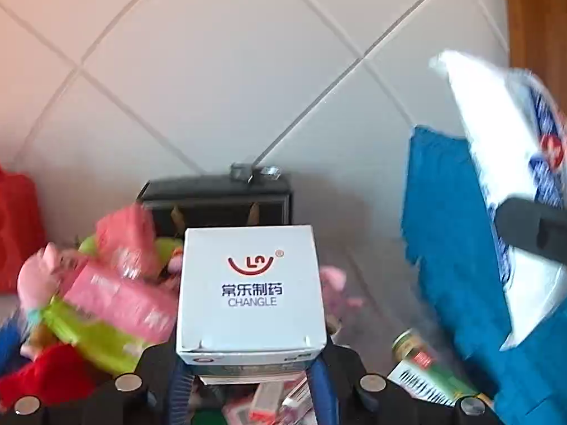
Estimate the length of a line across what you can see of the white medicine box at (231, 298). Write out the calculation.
True size ≈ 3.8 cm
Opposite edges: (179, 298), (322, 298)
Size in pixels = 322 − 179 = 143 px
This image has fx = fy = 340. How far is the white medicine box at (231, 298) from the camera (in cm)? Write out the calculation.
Distance from the camera = focal length × true size / size in pixels = 340 × 3.8 / 143 = 9.0 cm
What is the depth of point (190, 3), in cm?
54.7
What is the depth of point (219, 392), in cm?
31.0
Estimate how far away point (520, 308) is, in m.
0.088
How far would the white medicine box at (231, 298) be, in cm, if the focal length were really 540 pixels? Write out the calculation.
Distance from the camera = focal length × true size / size in pixels = 540 × 3.8 / 143 = 14.3 cm
